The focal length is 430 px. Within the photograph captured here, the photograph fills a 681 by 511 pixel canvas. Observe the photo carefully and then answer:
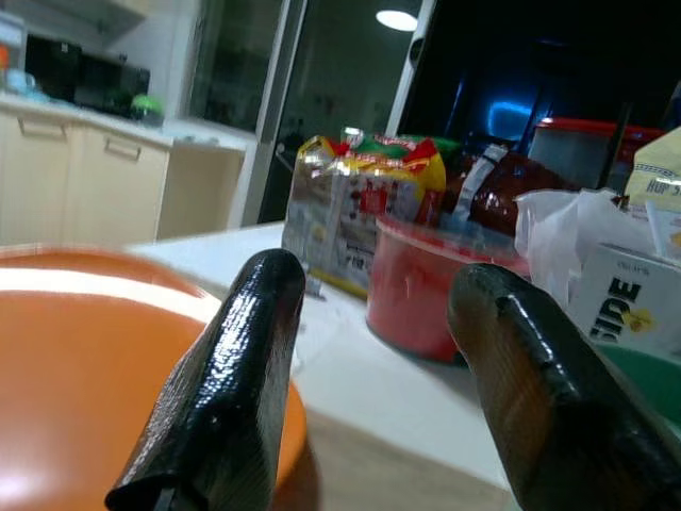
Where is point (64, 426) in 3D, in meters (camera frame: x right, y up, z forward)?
(-0.101, -0.065, 0.157)

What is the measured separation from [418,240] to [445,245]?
0.023 m

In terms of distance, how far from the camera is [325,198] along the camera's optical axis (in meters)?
0.423

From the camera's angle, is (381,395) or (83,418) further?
(381,395)

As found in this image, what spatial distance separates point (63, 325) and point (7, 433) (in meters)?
0.079

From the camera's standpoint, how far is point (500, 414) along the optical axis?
0.248ft

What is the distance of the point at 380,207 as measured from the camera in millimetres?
393

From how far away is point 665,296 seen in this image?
23.0 cm

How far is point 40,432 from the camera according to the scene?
0.152 meters

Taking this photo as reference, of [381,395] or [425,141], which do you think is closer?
[381,395]

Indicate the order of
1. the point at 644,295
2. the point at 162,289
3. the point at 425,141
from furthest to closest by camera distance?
the point at 425,141 > the point at 162,289 > the point at 644,295

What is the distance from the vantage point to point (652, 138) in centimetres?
38.3

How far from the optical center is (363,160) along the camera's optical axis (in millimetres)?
441

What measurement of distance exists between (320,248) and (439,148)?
18.0 cm

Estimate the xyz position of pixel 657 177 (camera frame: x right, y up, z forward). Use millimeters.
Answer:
(243, 56, 326)

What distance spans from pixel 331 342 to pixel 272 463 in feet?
0.778

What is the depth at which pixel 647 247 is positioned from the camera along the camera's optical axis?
24.7cm

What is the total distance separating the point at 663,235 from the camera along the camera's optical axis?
0.253 metres

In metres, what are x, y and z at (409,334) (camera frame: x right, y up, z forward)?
(0.050, -0.061, 0.311)

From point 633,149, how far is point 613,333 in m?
0.229

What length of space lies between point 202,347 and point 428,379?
0.803ft

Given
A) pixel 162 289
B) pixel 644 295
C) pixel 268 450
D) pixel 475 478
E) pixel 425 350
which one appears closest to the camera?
pixel 268 450

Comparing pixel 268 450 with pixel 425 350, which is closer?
pixel 268 450
